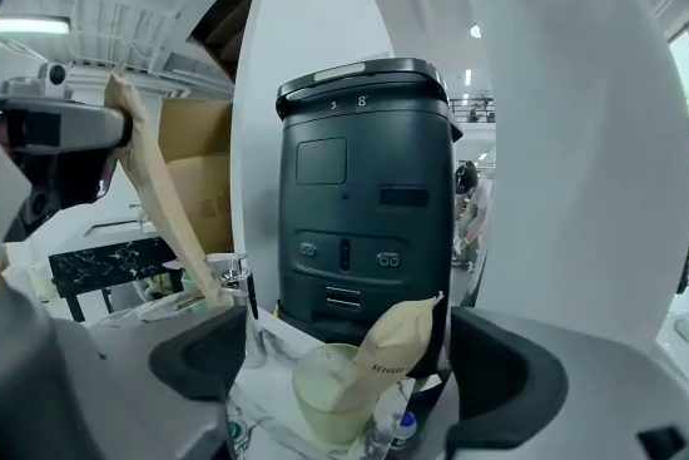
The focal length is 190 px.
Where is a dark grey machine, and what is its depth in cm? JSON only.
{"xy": [366, 187], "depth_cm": 46.7}
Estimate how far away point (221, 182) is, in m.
0.797
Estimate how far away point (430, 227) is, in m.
0.435
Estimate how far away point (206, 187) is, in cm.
74.1
